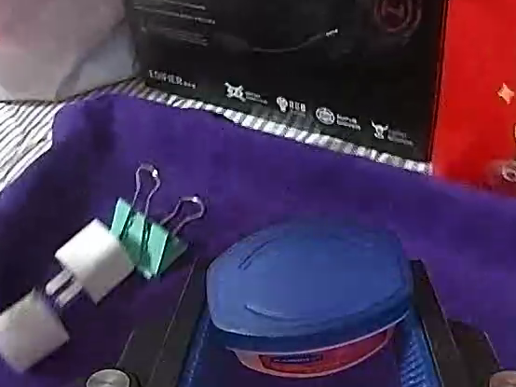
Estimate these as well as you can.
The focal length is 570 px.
Left or right: which way does the green binder clip travel to reach the blue oval lid in this shot? Format: JSON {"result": "right"}
Does the green binder clip lie farther from the camera than the blue oval lid, or closer to it? Format: JSON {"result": "farther"}
